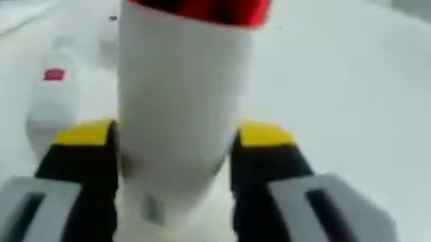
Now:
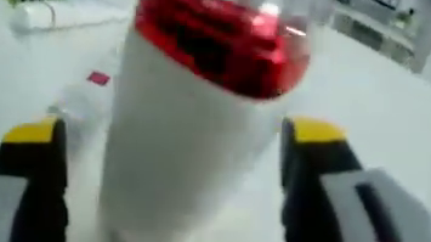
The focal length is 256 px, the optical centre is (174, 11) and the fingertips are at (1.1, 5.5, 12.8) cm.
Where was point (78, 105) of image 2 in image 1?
[47, 109]
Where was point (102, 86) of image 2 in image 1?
[62, 81]
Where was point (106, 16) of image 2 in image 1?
[23, 17]
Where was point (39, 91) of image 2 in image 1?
out of view
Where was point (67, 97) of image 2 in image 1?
[34, 105]
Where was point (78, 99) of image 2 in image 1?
[43, 104]
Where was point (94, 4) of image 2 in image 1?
[12, 6]
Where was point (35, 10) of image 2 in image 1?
out of view
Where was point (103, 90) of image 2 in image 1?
[65, 84]
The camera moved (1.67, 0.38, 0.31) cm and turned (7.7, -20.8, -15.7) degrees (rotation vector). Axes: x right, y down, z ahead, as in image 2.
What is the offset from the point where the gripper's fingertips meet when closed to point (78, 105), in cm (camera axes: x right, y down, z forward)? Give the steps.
Match in image 1: (47, 109)
Lens distortion: too large to triangulate
Depth ≈ 14.3 cm
Right of the camera ≈ -5.9 cm
Down from the camera ≈ 5.8 cm
From the fingertips = (right, down, depth) - fingertips = (-5.9, 5.8, 14.3) - (1.1, 5.5, 12.8) = (-7.0, 0.3, 1.5) cm
Between the fingers? no
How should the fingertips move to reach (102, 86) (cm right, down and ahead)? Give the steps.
Match in image 1: (62, 81)
Lens distortion: too large to triangulate
Depth ≈ 16.8 cm
Right of the camera ≈ -5.0 cm
Down from the camera ≈ 5.2 cm
From the fingertips = (right, down, depth) - fingertips = (-5.0, 5.2, 16.8) - (1.1, 5.5, 12.8) = (-6.1, -0.3, 4.0) cm
Between the fingers? no
